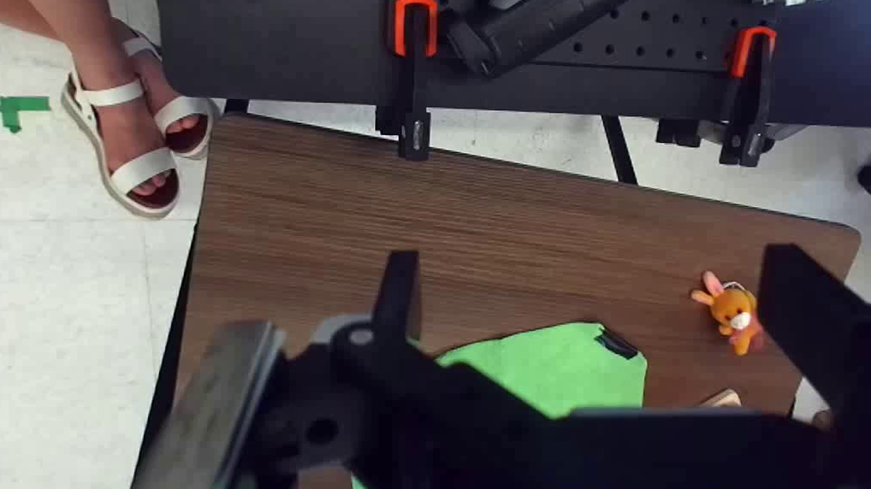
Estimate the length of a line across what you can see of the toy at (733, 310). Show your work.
Physical size ≈ 8.2 cm
Edges: (703, 273), (754, 336)
Size in the image = sqrt((754 - 703)^2 + (336 - 273)^2) = 81 px
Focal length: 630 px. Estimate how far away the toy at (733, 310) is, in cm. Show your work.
Distance = focal length * physical size / size in the image = 630 * 8.2 / 81 = 63.8 cm
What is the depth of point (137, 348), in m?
1.302
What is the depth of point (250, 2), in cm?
43.6
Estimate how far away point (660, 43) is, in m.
0.505
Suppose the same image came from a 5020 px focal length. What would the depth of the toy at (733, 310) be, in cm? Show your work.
Distance = focal length * physical size / size in the image = 5020 * 8.2 / 81 = 508.2 cm
